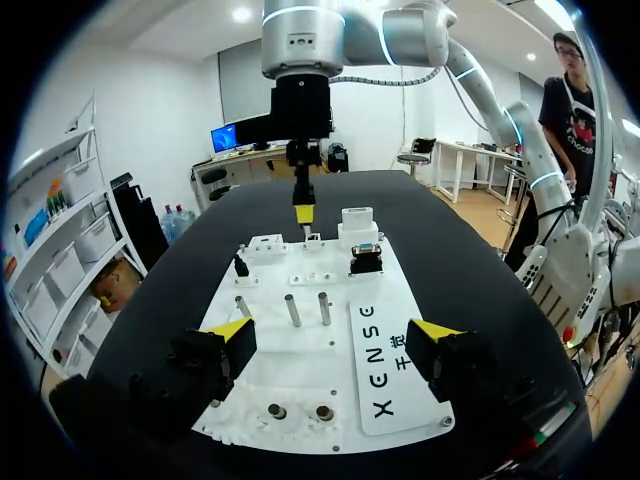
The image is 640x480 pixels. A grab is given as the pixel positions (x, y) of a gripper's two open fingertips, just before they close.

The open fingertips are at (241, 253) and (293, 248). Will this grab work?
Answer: Yes

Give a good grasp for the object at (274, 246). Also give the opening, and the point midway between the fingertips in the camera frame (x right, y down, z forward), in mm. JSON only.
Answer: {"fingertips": [[246, 255], [287, 242]], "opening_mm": 72, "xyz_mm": [-102, 8, 332]}

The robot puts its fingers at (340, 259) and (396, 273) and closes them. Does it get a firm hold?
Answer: Yes

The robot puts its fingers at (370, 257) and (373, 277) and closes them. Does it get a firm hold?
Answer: Yes

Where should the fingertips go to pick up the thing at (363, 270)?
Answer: [[338, 271], [393, 265]]

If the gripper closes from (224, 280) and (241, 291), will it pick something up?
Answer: No

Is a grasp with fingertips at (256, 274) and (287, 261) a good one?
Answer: No

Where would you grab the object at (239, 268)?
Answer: [[228, 279], [259, 268]]

